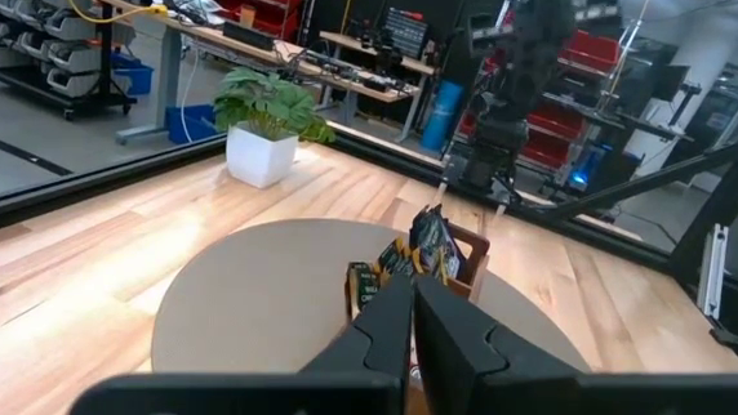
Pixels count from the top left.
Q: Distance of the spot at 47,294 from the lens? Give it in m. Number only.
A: 0.287
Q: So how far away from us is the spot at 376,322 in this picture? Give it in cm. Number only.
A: 7.5
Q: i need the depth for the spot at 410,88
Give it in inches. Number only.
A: 96.2
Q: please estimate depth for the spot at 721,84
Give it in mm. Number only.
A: 3594
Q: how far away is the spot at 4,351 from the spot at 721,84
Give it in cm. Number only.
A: 483.7
